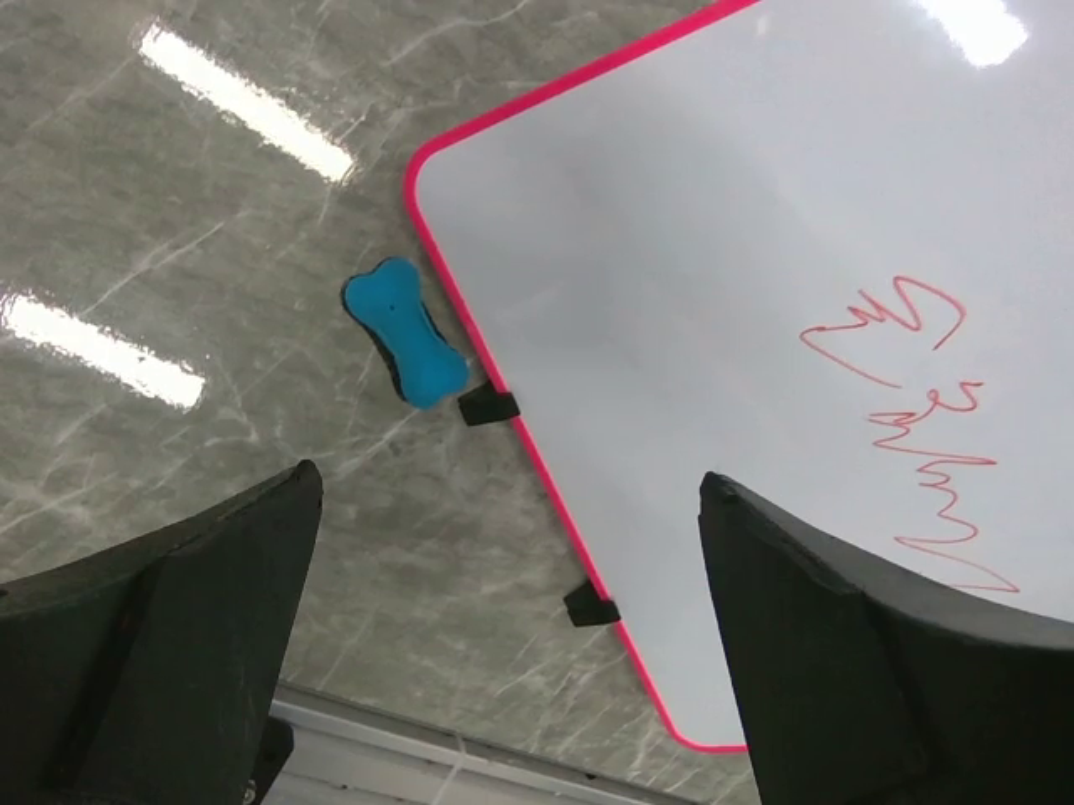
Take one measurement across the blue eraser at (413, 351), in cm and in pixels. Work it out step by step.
Real size ≈ 7.0 cm
Edge pixels: (372, 273), (439, 400)
Apparent size = √((439 - 372)² + (400 - 273)²) = 144 px
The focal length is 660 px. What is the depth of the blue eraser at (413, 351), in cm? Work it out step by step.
Depth = focal length · real size / apparent size = 660 · 7.0 / 144 = 32.1 cm
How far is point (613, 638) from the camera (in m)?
0.43
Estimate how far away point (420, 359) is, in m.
0.32
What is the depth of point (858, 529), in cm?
32.7
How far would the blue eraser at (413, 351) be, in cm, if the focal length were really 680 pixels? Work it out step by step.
Depth = focal length · real size / apparent size = 680 · 7.0 / 144 = 33.1 cm
